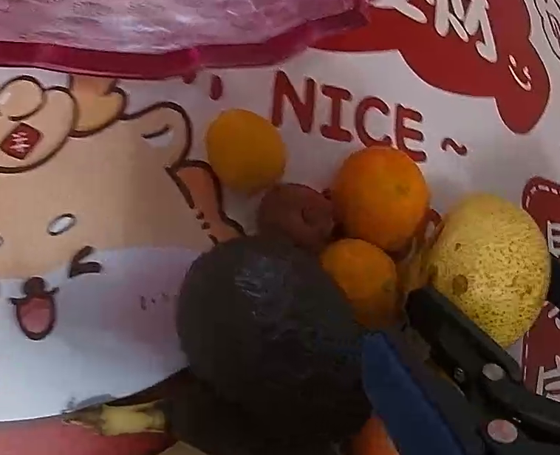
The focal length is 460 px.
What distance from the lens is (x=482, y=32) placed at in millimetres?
295

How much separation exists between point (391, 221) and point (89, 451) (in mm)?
156

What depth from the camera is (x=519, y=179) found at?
272mm

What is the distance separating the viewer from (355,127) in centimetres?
23.0

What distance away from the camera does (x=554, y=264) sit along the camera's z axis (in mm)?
178

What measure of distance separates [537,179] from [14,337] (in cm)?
32.0

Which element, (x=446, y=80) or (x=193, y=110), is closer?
(x=193, y=110)

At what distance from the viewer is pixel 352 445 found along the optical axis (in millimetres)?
167

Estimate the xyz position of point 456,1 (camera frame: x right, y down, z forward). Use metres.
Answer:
(0.141, -0.162, 0.293)

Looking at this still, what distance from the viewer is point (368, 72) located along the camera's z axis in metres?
0.24

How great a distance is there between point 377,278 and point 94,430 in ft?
0.41

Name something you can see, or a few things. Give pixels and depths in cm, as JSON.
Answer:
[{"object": "dark avocado", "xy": [265, 334], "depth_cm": 13.8}]

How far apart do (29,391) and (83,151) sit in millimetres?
104

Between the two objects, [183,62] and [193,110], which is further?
[193,110]

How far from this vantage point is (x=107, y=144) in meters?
0.18

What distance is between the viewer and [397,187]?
189 millimetres

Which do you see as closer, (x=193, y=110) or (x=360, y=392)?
(x=360, y=392)

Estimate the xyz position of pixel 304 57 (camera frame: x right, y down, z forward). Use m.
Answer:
(0.015, -0.089, 0.229)
